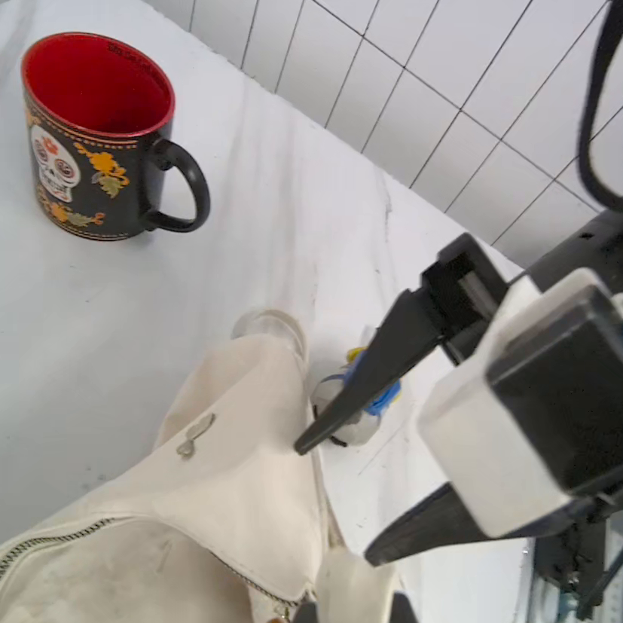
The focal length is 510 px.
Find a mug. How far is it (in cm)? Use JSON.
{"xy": [99, 96], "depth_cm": 40.4}
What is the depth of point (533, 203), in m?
0.639
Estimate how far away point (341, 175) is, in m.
0.603
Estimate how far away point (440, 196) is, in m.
0.682
